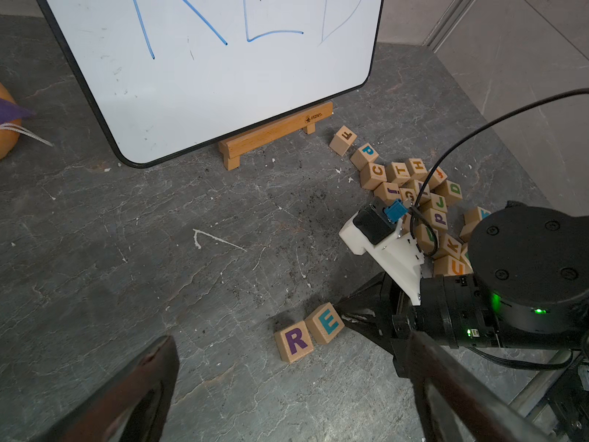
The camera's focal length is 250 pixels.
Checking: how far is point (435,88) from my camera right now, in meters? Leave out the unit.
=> 0.635
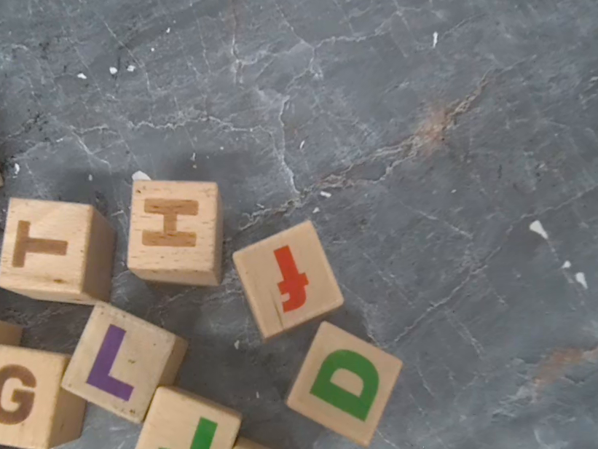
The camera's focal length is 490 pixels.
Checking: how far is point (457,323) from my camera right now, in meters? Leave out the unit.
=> 0.194
